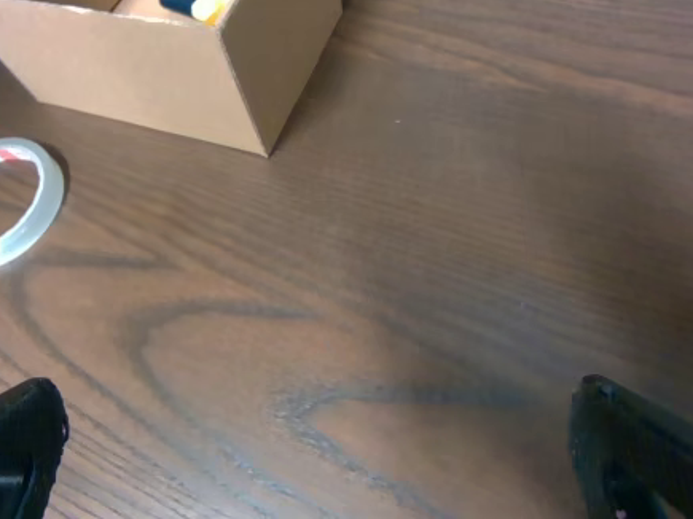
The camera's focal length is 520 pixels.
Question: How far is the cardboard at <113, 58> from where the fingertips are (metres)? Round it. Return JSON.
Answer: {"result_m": 0.25}

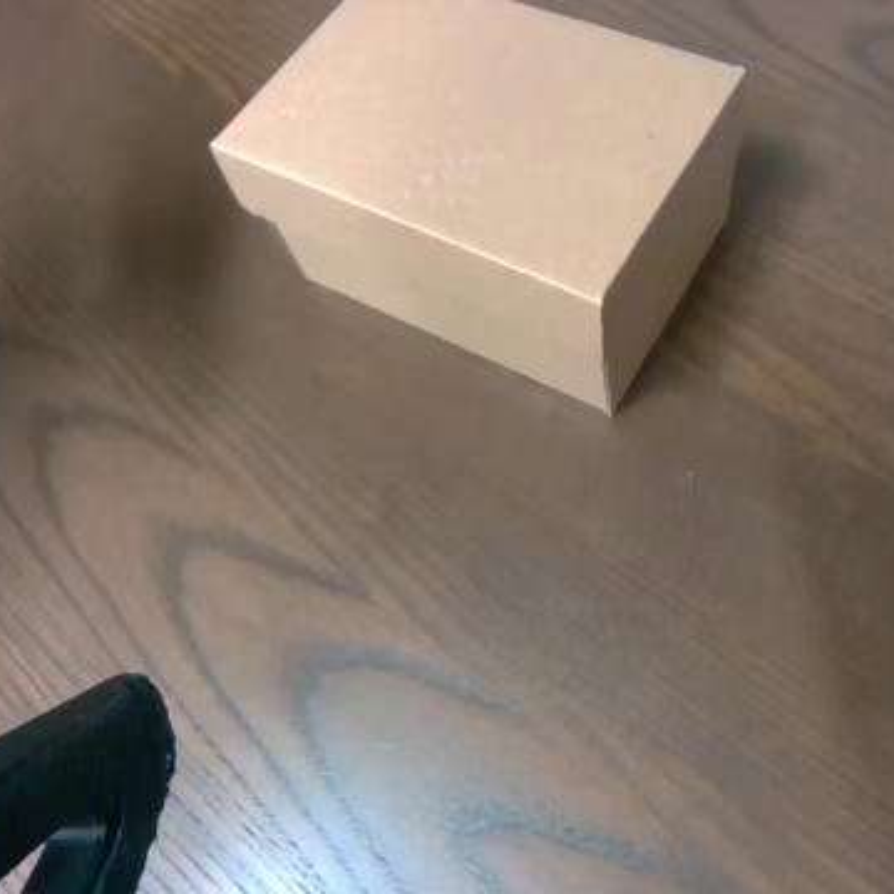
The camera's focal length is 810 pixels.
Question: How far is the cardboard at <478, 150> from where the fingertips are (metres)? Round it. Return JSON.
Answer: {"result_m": 0.29}

